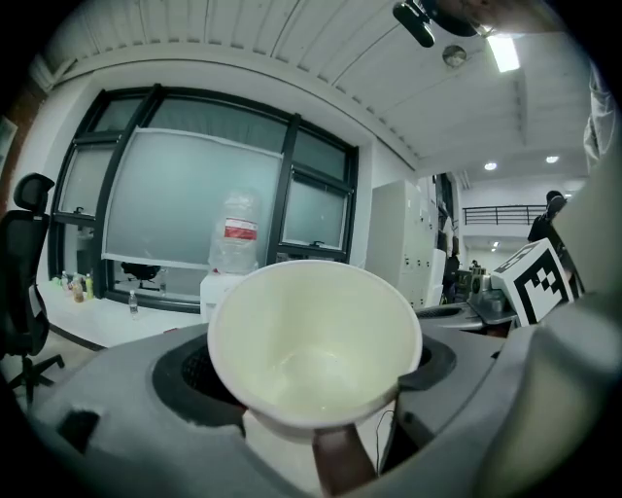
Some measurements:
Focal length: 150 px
Q: Measure how far the surface at (429, 239) and the surface at (260, 177) are from each other. Use metres.
A: 1.95m
Q: Measure how far the surface at (444, 227) and the surface at (275, 238) are from each other. Use metres.
A: 2.80m
Q: Measure how far the surface at (415, 298) and the surface at (305, 153) are from each other. Use metres.
A: 2.07m
Q: Does the surface at (185, 253) appear closer to the camera than the surface at (444, 227) in this picture? Answer yes or no.
A: yes
